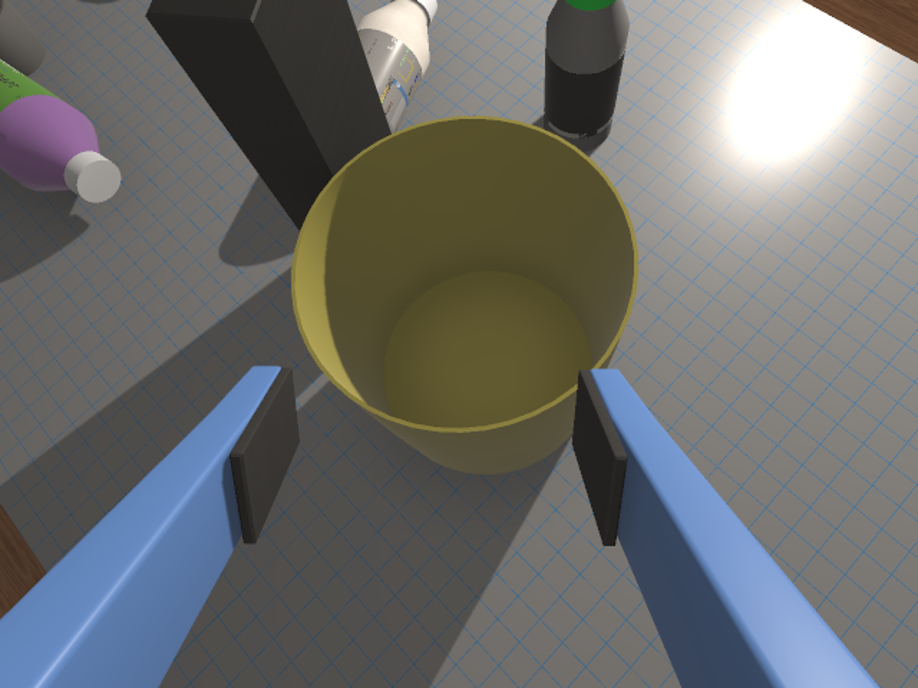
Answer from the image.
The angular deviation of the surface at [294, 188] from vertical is 0 degrees.
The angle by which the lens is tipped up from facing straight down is 20 degrees.
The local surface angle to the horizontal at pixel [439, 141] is 90 degrees.
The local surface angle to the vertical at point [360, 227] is 1 degree.
